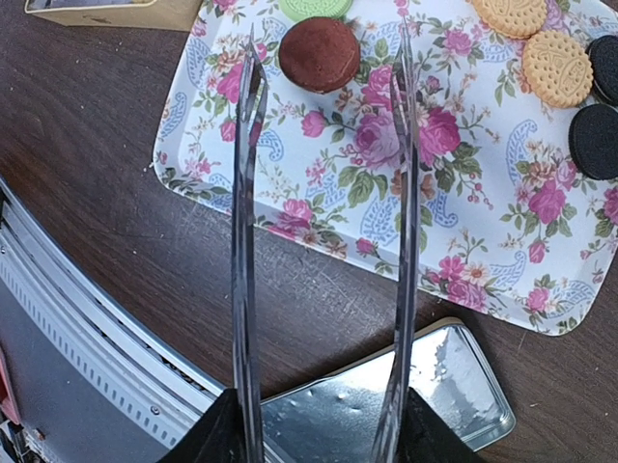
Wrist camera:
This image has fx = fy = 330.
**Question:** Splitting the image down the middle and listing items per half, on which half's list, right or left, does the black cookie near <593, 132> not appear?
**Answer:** Left

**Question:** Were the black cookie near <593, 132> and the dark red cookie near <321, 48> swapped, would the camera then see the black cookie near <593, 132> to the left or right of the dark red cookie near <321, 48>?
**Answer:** Left

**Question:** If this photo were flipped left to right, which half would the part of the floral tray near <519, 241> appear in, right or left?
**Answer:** Left

